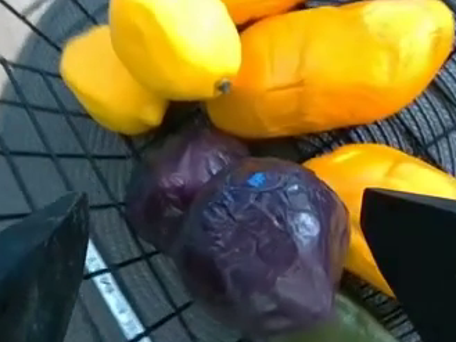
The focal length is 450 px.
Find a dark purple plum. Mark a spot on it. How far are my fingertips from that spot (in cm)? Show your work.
Where the fingertips would meet: at (229, 208), depth: about 10.9 cm
Dark purple plum: at (258, 255), depth: about 14.3 cm
Ahead = object depth - fingertip depth = 14.3 - 10.9 = 3.4 cm
Right of the fingertips: about 1.2 cm
Down from the fingertips: about 2.1 cm
Total distance = sqrt(ahead^2 + right^2 + down^2) = sqrt(3.4^2 + 1.2^2 + 2.1^2) = 4.2 cm
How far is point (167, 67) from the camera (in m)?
0.185
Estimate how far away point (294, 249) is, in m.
0.141
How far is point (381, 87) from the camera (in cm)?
18.8
